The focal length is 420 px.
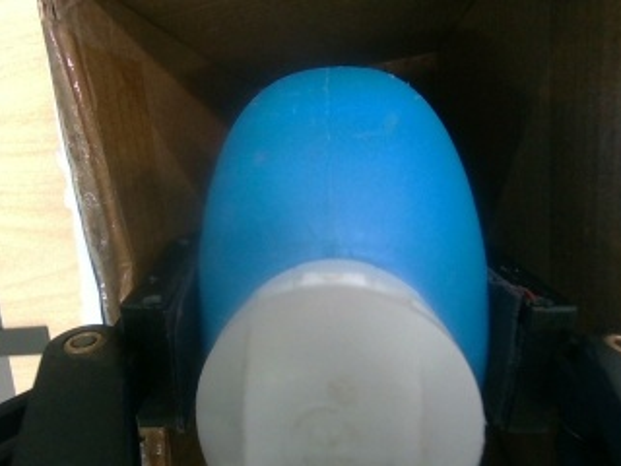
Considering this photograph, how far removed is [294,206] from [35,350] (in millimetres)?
313

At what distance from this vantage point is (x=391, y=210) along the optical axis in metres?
0.07

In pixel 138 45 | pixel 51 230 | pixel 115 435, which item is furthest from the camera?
pixel 51 230

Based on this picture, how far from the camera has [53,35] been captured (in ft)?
0.24

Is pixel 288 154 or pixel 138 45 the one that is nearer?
pixel 288 154

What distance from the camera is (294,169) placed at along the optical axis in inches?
2.89

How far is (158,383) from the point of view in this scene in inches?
2.71

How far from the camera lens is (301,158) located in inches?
2.91

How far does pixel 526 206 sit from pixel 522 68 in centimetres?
3.7

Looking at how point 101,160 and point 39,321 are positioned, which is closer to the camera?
point 101,160

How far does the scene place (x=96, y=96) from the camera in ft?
0.27

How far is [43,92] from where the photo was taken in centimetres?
26.8

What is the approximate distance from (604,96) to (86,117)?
0.09m

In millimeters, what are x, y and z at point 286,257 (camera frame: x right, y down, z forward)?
(-4, 4, 69)

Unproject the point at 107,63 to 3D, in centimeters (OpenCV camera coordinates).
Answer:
(-4.3, -3.6, 8.6)

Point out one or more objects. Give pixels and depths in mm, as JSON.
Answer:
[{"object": "blue bottle", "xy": [340, 204], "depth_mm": 71}, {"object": "white cap", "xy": [340, 373], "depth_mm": 53}]

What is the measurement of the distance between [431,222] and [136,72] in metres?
0.08

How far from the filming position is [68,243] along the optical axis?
0.28 meters
